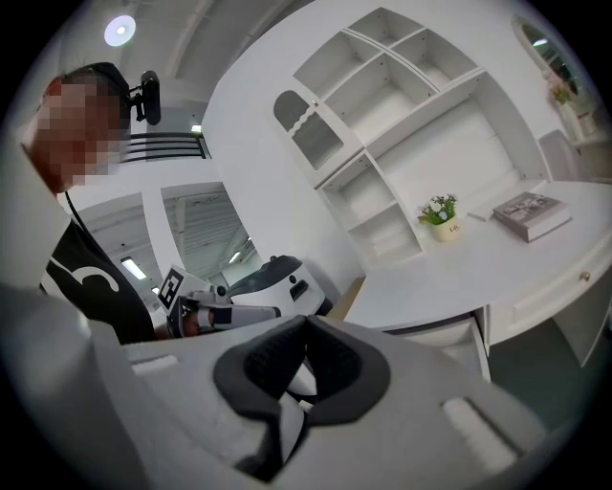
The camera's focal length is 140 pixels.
Between the surface at <299, 218> and the surface at <188, 166>, the one more in the foreground is the surface at <299, 218>.
The surface at <283, 227> sits 1.314 m from the camera.
Checking the surface at <188, 211> against the surface at <407, 242>, the farther from the camera turns out to be the surface at <188, 211>.
Of the surface at <408, 260> and the surface at <342, 294>, nearest the camera position is the surface at <408, 260>.
